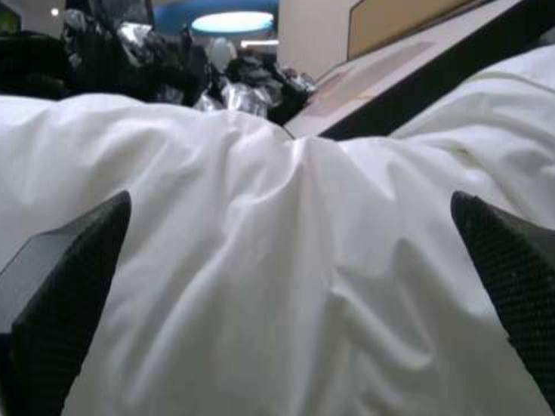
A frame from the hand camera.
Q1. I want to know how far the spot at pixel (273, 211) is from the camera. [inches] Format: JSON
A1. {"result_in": 7.9}

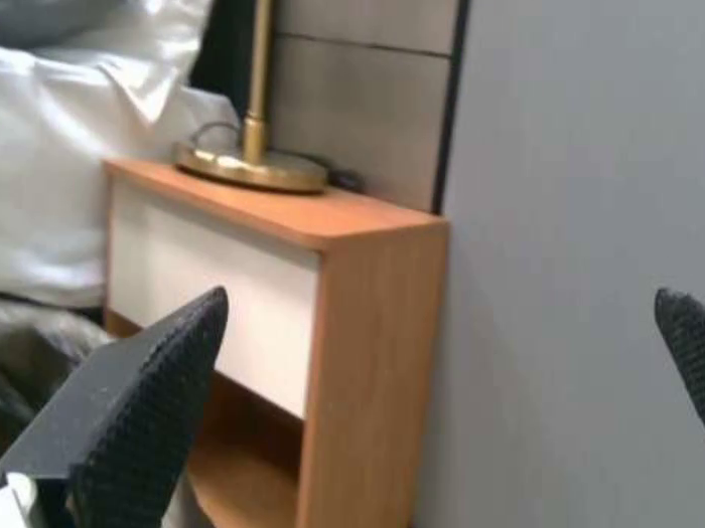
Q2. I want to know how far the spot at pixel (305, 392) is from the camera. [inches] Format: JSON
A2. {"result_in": 21.5}

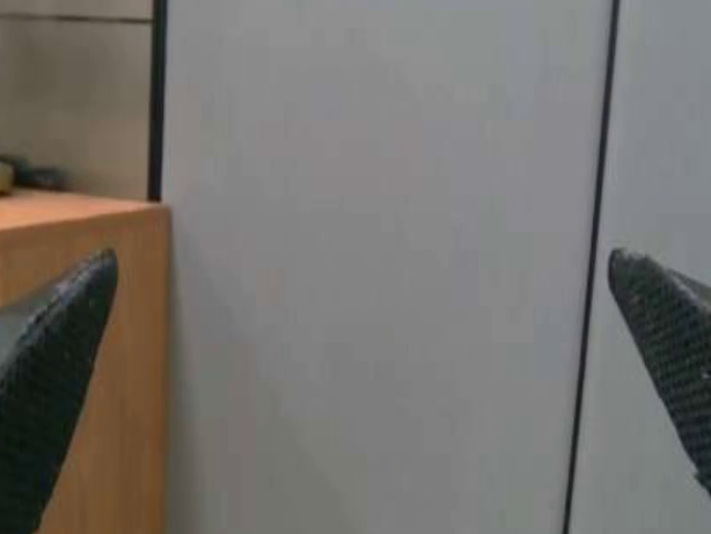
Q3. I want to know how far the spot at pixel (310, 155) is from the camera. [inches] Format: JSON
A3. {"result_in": 28.6}

